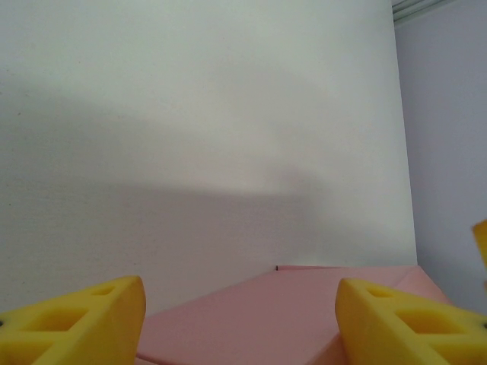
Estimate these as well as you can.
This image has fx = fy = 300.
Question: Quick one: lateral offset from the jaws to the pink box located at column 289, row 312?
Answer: right by 1.7cm

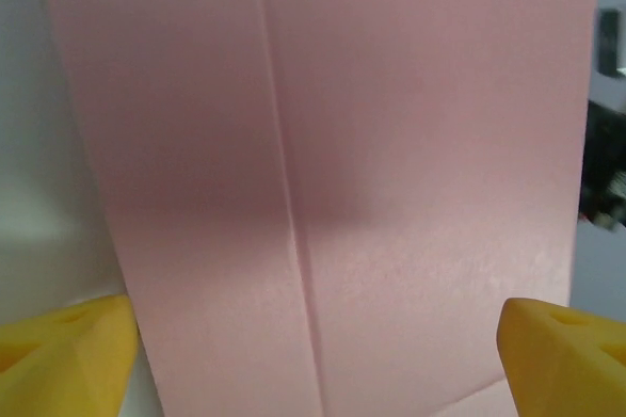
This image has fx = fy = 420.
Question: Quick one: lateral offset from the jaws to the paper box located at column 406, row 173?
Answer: right by 2.3cm

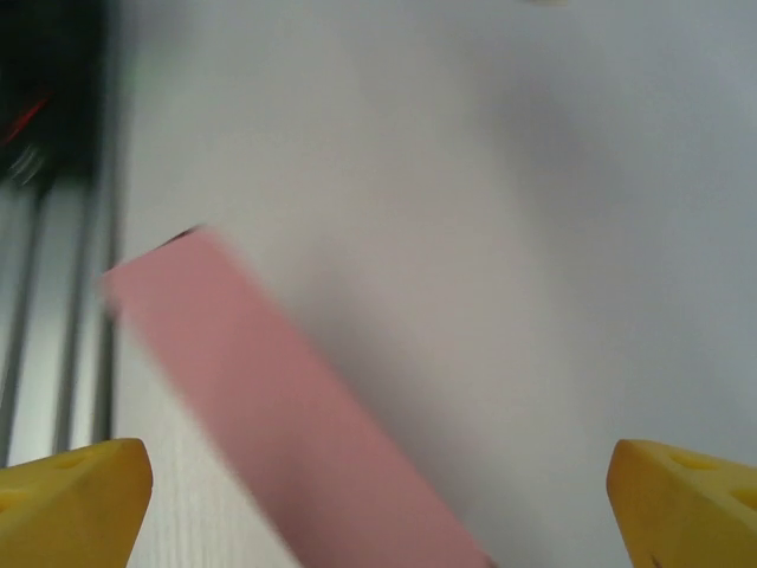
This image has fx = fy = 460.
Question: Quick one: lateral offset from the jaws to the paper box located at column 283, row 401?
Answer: left by 3.0cm

